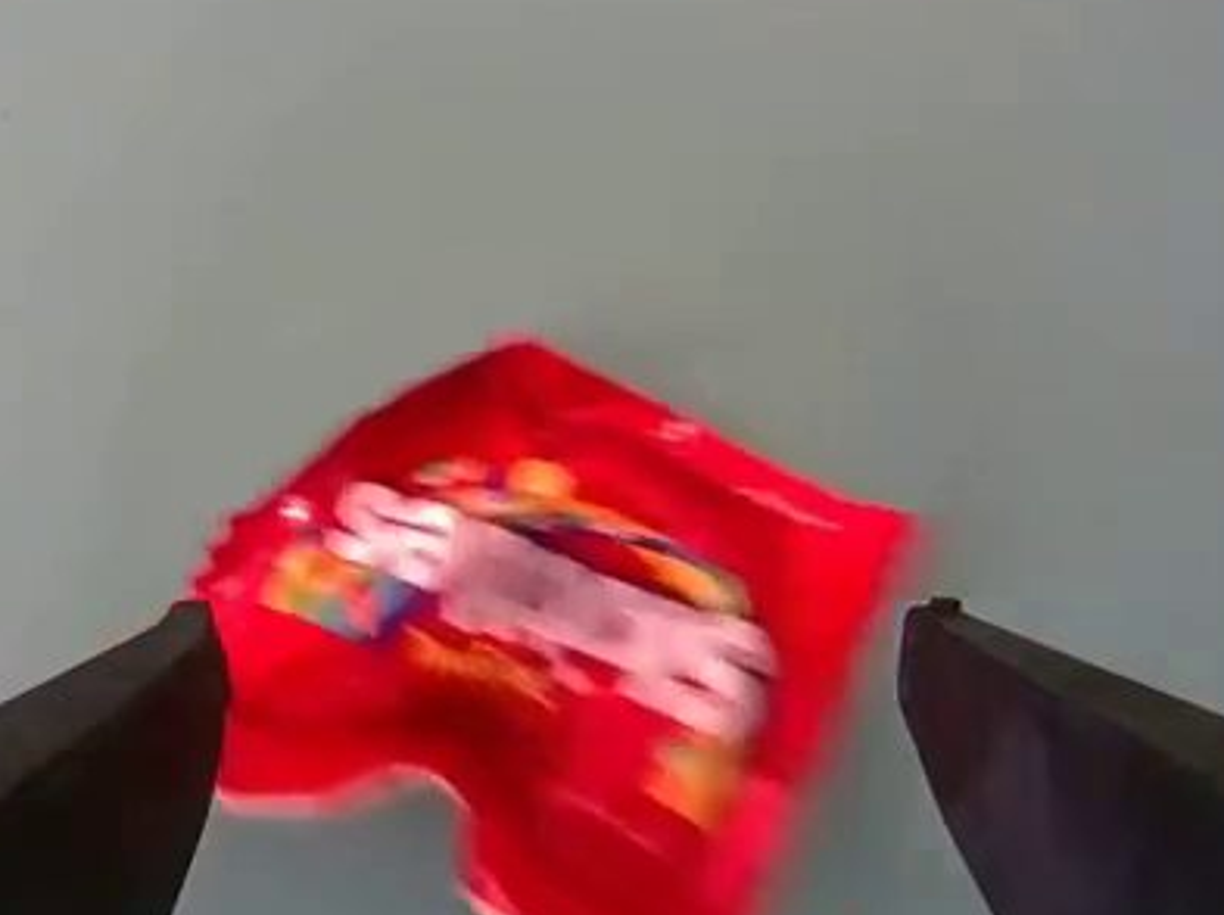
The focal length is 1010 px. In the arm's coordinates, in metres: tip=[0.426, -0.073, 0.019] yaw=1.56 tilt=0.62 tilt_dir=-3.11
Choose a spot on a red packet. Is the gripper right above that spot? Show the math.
Red packet: pixel (546, 636)
Where the gripper would land: (566, 661)
Gap right in the image ≈ -0.002 m
Gap up in the image ≈ 0.003 m
Image right, in the arm's axes = (cos(yaw), sin(yaw)) = (cos(1.56), sin(1.56)) = (0.011, 1.000)
Image up, in the arm's axes = (-sin(yaw), cos(yaw)) = (-1.000, 0.011)
Move = gap right * image right + gap up * image up = -0.002 * (0.011, 1.000) + 0.003 * (-1.000, 0.011) = (-0.003, -0.002) m
New position = tip + move = (0.426, -0.073) + (-0.003, -0.002) = (0.423, -0.075) m
Distance to move = sqrt((-0.003)^2 + (-0.002)^2) = 0.004 m
Lined up (within 0.02 m)? 0.004 < 0.02, so yes
